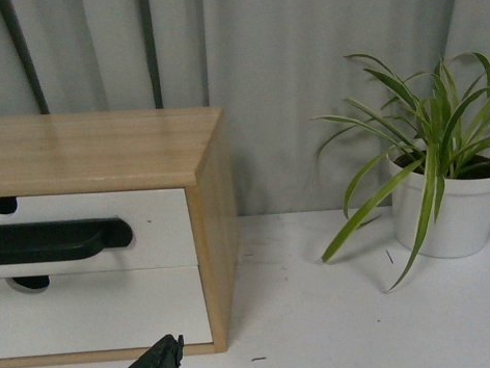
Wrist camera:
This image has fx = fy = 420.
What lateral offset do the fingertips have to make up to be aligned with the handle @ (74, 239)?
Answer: left: 19.8 centimetres
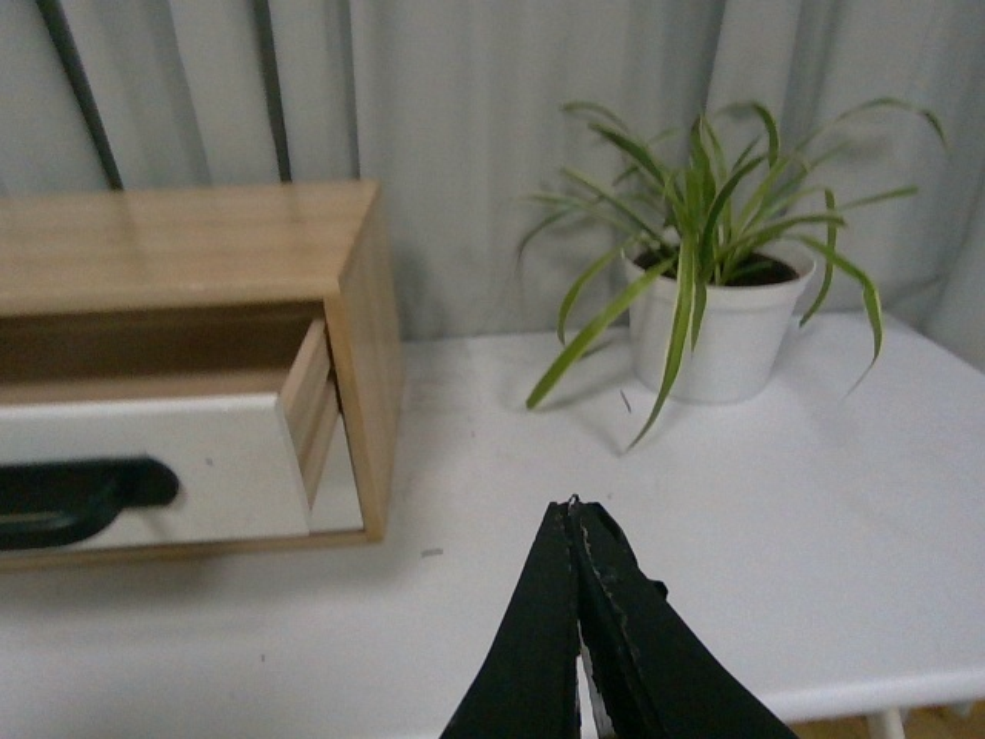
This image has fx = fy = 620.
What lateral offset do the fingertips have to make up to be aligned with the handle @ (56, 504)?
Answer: left: 18.9 centimetres
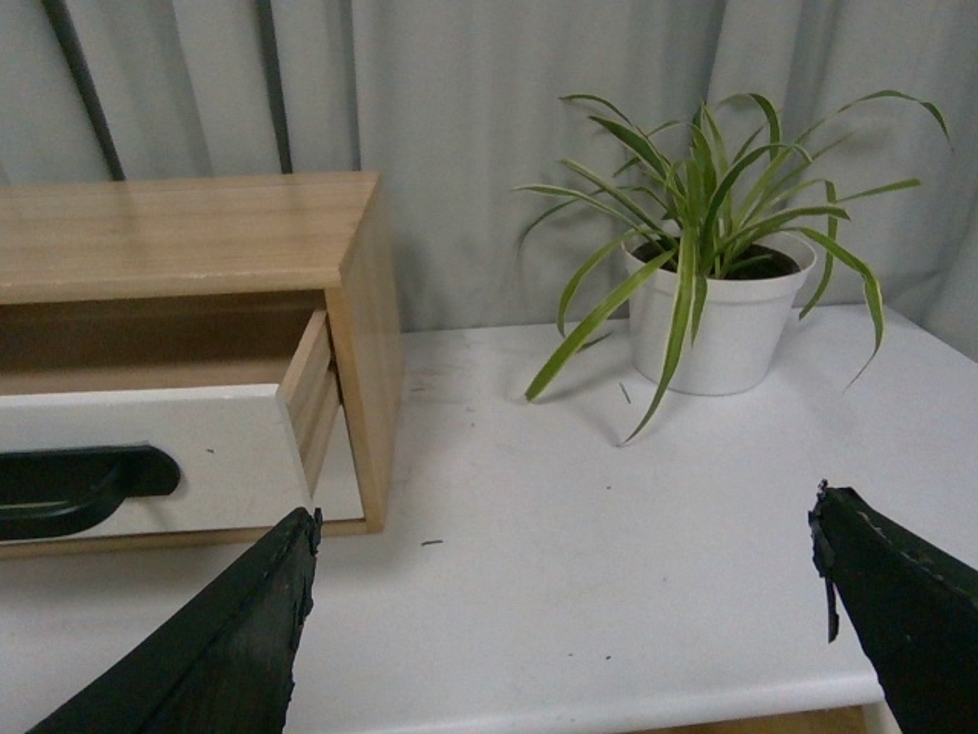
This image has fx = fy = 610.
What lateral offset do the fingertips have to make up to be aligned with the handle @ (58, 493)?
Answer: left: 18.6 centimetres
